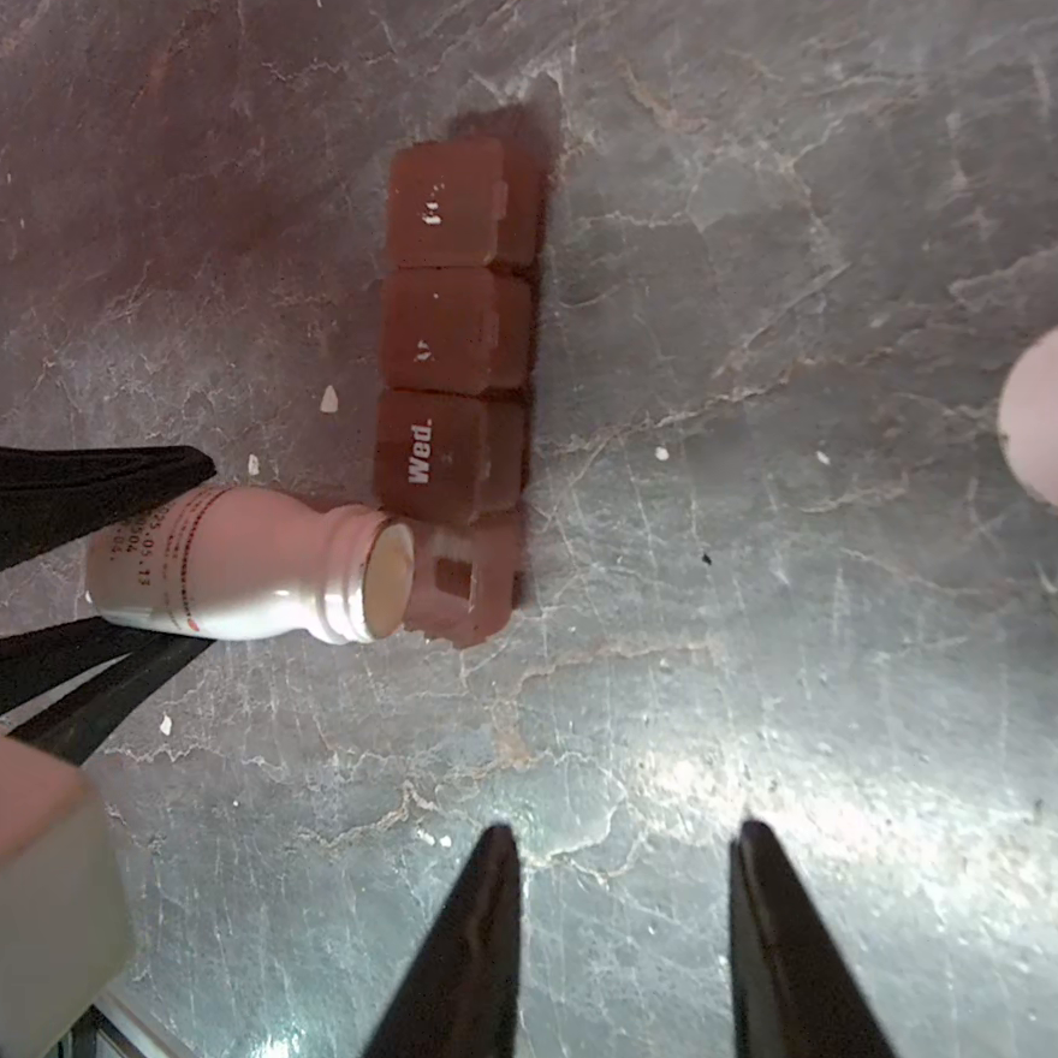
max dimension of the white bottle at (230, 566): 7.5 cm
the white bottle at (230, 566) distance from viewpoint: 18.2 cm
